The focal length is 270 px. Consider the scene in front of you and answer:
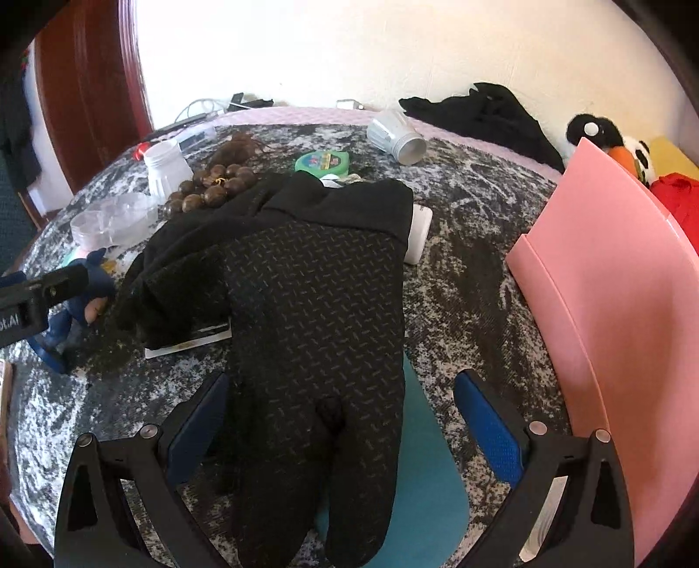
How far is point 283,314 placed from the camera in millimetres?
111

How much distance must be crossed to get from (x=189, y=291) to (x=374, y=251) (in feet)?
0.309

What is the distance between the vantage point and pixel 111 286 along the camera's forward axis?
168 mm

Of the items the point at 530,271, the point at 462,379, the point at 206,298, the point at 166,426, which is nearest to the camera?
the point at 166,426

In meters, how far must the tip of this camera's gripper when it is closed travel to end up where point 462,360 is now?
0.078

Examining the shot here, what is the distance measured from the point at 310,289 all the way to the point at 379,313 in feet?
0.104

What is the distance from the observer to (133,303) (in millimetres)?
105

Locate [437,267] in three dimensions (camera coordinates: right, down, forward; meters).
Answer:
(0.073, -0.023, 0.199)

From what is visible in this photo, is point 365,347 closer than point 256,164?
Yes

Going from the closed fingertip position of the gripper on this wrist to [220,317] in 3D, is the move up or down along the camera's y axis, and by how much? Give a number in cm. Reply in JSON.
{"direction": "up", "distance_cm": 2.5}

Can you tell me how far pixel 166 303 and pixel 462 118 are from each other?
0.573m

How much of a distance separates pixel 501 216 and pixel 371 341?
24.1 cm

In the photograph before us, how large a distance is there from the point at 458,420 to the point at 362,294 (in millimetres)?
92

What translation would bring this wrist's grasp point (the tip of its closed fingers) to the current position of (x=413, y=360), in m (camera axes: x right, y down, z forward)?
(0.040, 0.001, 0.022)

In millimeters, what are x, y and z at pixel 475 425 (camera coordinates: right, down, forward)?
(51, 50, 86)

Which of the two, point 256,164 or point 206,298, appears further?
point 256,164

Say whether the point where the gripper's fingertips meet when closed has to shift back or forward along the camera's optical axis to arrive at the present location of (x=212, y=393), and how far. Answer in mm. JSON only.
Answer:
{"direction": "back", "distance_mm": 40}

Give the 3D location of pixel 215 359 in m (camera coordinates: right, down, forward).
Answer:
(-0.077, 0.038, 0.147)

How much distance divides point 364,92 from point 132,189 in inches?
20.69

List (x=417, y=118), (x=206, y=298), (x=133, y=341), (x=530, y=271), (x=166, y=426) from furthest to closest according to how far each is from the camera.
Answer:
(x=417, y=118) > (x=530, y=271) > (x=133, y=341) > (x=206, y=298) > (x=166, y=426)

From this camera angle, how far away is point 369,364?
10.0 cm

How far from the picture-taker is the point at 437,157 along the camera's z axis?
1.043 feet

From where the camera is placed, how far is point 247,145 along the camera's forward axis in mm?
288

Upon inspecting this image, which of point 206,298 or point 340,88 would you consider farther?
point 340,88

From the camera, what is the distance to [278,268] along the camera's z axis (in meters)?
0.122

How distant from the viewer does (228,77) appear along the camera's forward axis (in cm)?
48.5

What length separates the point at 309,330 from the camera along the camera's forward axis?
0.353 feet
